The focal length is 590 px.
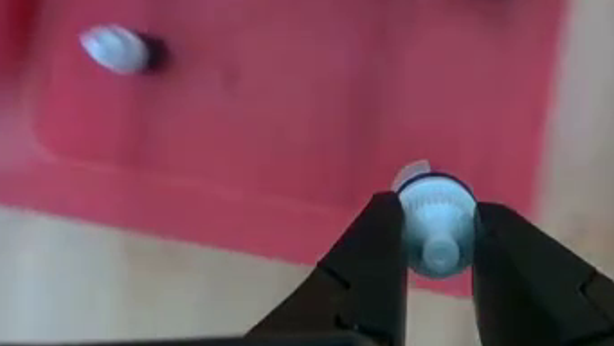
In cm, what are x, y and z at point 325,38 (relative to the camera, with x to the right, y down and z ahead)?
(0.9, -6.4, 27.7)

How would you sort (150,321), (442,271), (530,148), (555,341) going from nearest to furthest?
(555,341) < (442,271) < (530,148) < (150,321)

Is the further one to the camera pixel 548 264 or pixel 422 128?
pixel 422 128

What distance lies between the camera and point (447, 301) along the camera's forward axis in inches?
11.14

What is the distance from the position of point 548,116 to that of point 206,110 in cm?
16.7

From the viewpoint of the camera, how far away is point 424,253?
0.322 ft

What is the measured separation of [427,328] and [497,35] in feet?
0.483

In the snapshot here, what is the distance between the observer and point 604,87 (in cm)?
26.3

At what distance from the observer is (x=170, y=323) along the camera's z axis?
1.045ft

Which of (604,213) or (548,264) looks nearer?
(548,264)

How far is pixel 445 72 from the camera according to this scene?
0.901 ft

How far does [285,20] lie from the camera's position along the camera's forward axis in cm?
28.0

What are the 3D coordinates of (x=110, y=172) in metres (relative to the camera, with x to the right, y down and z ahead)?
(-0.098, -0.001, 0.315)

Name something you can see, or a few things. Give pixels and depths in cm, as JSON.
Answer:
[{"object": "tiny bottle", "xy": [123, 51], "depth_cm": 26.3}, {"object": "red tray", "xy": [532, 134], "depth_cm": 26.5}]

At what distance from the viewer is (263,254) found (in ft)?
0.992

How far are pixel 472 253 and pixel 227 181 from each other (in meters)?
0.215

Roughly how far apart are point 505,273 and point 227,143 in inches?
9.05

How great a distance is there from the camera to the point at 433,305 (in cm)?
28.5
